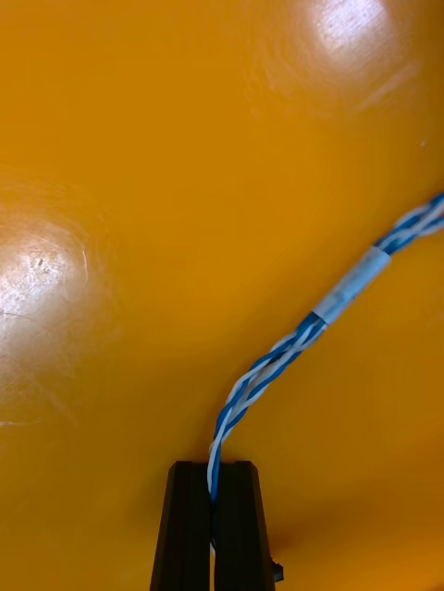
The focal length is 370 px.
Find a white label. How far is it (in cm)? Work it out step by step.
Location: (374, 261)
Edges: (321, 318), (383, 251)
Size in pixels = sqrt((383 - 321)**2 + (318 - 251)**2) = 91 px
Actual size ~ 2.2 cm
Depth = focal length * actual size / size in pixels = 370 * 2.2 / 91 = 8.9 cm
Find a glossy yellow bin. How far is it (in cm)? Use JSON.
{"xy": [154, 208], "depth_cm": 8.6}
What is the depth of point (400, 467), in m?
0.101
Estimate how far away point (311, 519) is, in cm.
10.5
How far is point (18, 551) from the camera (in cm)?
11.1
